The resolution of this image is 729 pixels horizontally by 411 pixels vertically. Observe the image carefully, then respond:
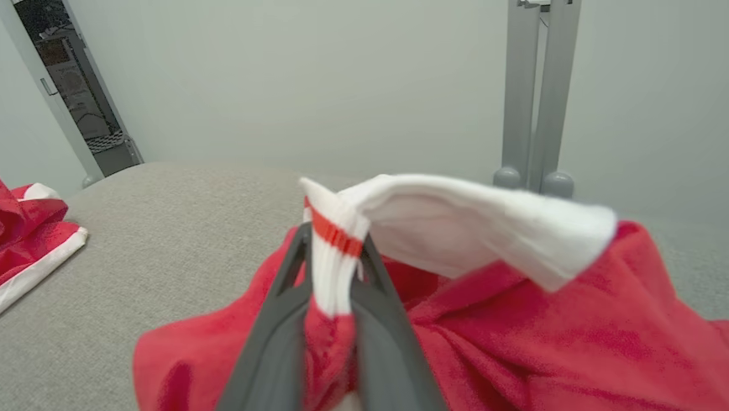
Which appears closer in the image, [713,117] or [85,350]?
[85,350]

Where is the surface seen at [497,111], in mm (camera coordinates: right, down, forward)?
(189, -134, 612)

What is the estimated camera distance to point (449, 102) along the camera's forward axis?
63.4cm

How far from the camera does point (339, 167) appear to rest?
795 millimetres

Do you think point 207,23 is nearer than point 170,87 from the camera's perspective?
Yes

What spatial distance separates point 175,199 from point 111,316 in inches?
6.91

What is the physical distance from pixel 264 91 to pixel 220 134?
0.19 meters

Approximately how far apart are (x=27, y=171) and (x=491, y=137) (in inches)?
33.59

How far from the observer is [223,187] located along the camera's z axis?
457 millimetres

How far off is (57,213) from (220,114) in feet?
1.66

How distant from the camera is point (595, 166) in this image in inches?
23.47

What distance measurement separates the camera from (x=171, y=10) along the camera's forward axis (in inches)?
30.12

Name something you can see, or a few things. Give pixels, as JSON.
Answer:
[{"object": "crumpled red-and-white fabric garment", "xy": [536, 371]}]

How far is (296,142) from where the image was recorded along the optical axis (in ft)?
2.67

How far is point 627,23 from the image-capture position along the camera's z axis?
1.614 feet

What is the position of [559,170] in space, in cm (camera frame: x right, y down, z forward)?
(27.7, -5.0, 62.2)

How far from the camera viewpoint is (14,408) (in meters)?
0.24

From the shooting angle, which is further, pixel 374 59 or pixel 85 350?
pixel 374 59
